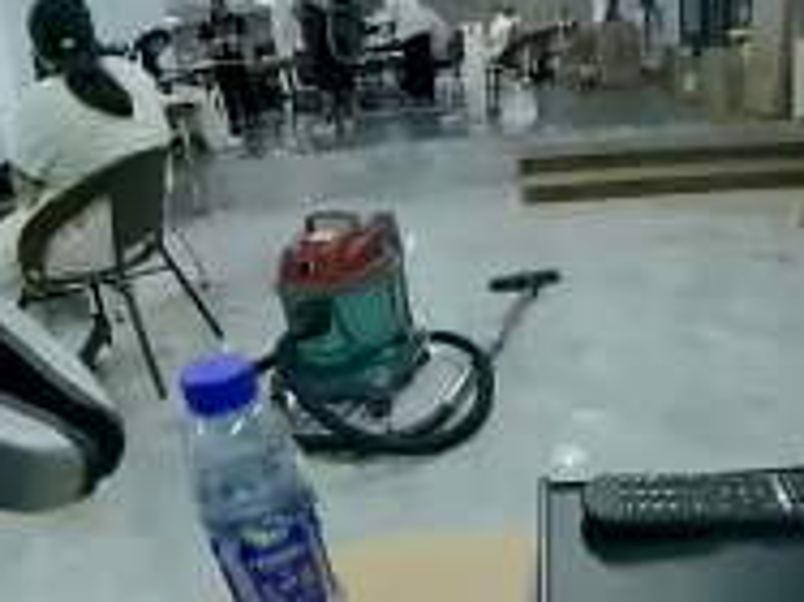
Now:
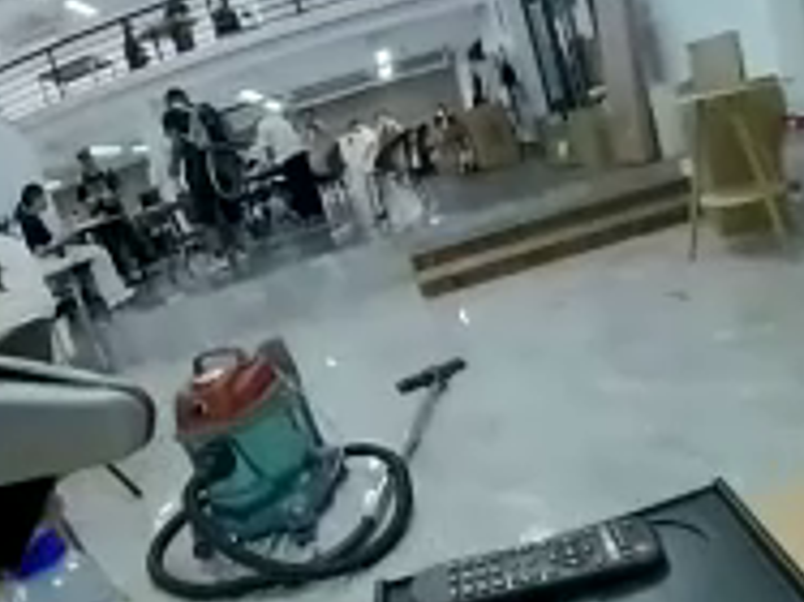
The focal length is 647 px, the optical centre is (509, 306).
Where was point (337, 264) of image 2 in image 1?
[442, 151]
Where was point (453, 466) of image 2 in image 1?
[535, 375]
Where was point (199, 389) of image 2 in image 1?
[309, 247]
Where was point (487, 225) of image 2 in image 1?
[601, 144]
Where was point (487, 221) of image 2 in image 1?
[602, 140]
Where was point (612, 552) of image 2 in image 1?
[785, 503]
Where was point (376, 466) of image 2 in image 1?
[460, 357]
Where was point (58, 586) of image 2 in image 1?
[246, 429]
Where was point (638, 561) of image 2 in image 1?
out of view
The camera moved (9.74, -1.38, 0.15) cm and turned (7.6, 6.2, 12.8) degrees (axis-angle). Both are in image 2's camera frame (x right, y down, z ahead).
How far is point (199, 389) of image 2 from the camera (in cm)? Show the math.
Match in image 1: (309, 247)
Lens distortion: too large to triangulate
Depth by eye ≈ 143.2 cm
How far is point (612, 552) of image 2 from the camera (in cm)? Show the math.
Match in image 1: (785, 503)
Lens distortion: too large to triangulate
Depth by eye ≈ 37.5 cm
